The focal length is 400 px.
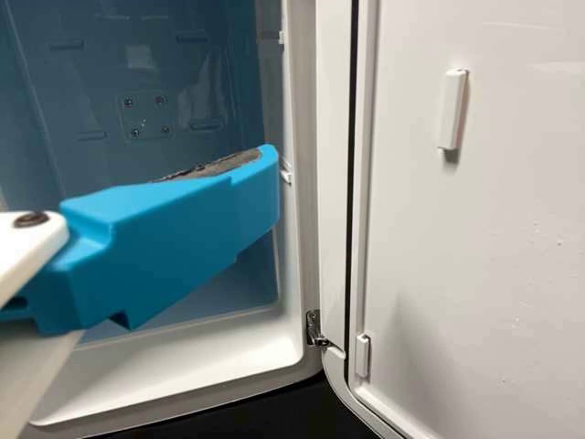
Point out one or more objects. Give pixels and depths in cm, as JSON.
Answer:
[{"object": "open door", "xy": [475, 229], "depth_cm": 19.2}]

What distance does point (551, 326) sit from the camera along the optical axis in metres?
0.179

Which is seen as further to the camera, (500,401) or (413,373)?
(413,373)

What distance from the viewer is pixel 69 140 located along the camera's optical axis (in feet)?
1.317

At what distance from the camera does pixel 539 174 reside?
163 mm

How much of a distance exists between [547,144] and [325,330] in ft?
0.674

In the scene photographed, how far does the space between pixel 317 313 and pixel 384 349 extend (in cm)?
6.4

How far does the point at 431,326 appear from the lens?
23.3 centimetres

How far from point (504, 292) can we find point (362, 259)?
86 millimetres

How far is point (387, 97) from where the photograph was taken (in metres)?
0.207

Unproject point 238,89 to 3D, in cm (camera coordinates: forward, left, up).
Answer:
(41.7, 5.3, 13.7)

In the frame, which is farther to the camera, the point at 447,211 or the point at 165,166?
the point at 165,166

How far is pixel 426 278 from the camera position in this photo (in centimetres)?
22.4

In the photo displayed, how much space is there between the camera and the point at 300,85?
244mm

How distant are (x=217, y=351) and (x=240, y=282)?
9.5 cm

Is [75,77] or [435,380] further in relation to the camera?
[75,77]

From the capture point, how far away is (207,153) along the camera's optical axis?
444 millimetres

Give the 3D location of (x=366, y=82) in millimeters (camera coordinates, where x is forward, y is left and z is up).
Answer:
(209, -40, 72)
